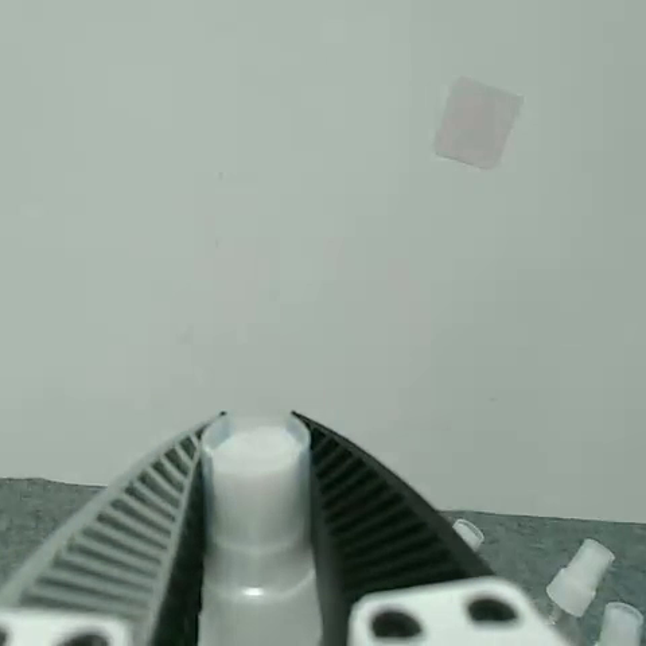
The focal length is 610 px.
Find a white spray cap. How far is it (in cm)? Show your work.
Position in the image: (572, 588)
Edges: (560, 608), (602, 545)
Apparent size = sqrt((602 - 560)^2 + (608 - 545)^2) = 76 px
Actual size: about 4.5 cm
Distance = focal length * actual size / apparent size = 610 * 4.5 / 76 = 36.1 cm
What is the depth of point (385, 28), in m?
0.430
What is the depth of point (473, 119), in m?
0.464
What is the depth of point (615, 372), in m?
0.581
